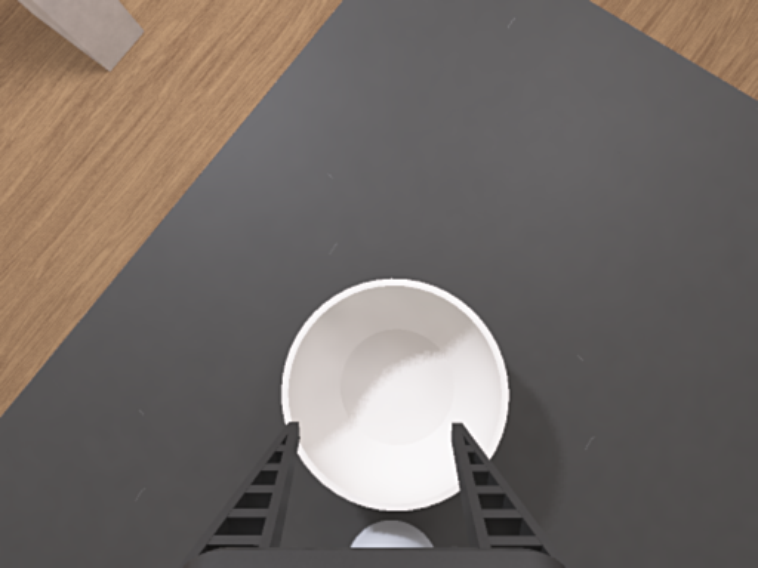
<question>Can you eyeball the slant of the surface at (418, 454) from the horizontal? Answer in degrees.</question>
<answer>45 degrees</answer>
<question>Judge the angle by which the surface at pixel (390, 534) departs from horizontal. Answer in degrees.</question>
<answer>88 degrees</answer>
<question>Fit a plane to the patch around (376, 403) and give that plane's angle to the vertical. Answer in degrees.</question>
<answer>90 degrees</answer>
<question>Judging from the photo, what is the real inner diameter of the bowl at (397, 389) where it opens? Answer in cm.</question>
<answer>14.9 centimeters</answer>
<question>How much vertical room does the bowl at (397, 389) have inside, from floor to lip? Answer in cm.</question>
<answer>5.7 centimeters</answer>
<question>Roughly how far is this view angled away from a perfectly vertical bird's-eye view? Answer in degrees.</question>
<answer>10 degrees</answer>
